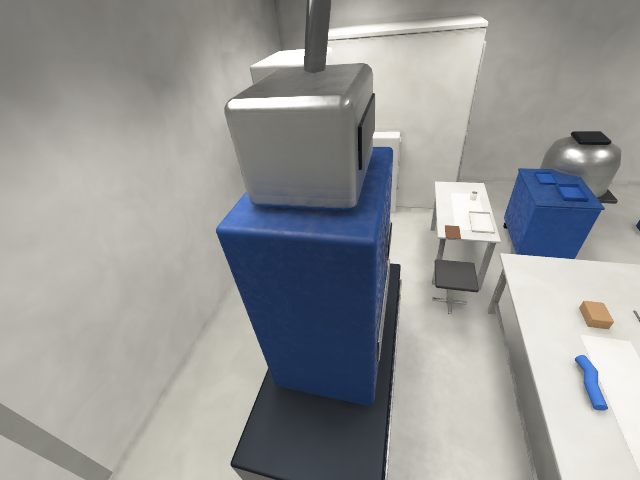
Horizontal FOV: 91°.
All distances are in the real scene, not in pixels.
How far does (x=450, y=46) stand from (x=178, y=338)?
4.39 metres

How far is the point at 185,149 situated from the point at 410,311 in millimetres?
2906

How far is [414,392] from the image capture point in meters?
2.81

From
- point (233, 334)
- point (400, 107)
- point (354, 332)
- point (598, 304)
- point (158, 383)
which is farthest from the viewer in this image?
point (400, 107)

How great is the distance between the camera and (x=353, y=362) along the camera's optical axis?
1.74 metres

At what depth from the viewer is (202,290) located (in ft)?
11.50

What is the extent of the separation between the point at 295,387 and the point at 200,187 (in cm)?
225.6

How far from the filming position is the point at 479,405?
2.68m

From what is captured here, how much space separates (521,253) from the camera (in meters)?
3.76

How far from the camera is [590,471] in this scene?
1653mm

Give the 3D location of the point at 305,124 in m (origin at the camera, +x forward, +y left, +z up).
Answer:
(1.100, 0.051, 0.406)

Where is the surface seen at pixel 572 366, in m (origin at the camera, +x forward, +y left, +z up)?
(2.086, -1.684, -0.844)

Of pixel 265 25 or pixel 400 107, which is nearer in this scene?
pixel 400 107

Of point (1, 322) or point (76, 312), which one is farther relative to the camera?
point (76, 312)

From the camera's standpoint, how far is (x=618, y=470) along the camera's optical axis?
164.5cm

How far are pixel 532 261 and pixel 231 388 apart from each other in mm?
3054

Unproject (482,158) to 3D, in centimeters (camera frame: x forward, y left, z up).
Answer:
(528.9, -274.8, 137.8)

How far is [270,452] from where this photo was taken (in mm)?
1895

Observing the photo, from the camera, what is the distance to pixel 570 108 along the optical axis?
178.86 inches

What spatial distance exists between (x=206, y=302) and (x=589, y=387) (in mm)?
3407

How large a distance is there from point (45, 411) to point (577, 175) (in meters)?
5.40

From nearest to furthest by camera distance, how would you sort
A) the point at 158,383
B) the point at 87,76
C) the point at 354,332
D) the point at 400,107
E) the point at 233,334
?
the point at 354,332 → the point at 87,76 → the point at 158,383 → the point at 233,334 → the point at 400,107

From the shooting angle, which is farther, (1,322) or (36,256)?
(36,256)
